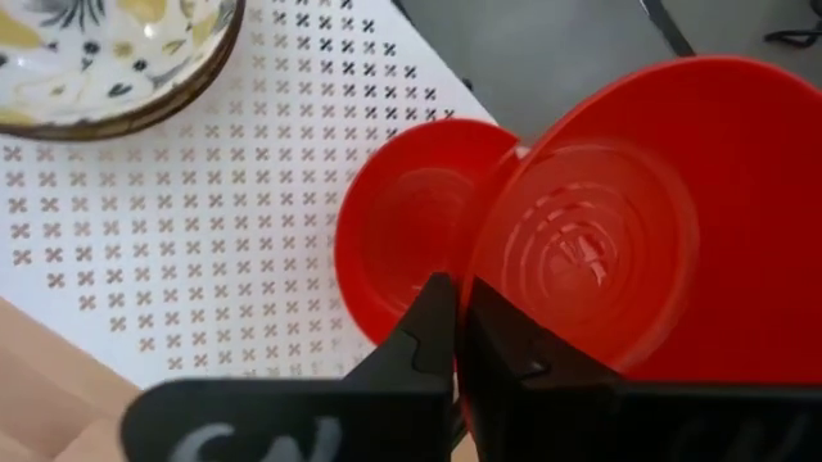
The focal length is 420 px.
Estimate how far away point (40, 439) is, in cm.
33.1
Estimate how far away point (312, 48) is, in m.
0.22
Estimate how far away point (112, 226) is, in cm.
20.6
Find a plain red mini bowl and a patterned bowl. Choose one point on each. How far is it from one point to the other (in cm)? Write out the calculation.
Plain red mini bowl: pixel (403, 225), depth: about 21.8 cm
Patterned bowl: pixel (109, 62), depth: about 16.8 cm
Gap across the image: about 13.5 cm
Depth gap = 21.8 - 16.8 = 5.0 cm
Straight-line distance = sqrt(gap across the image^2 + depth gap^2) = sqrt(13.5^2 + 5.0^2) = 14.4 cm
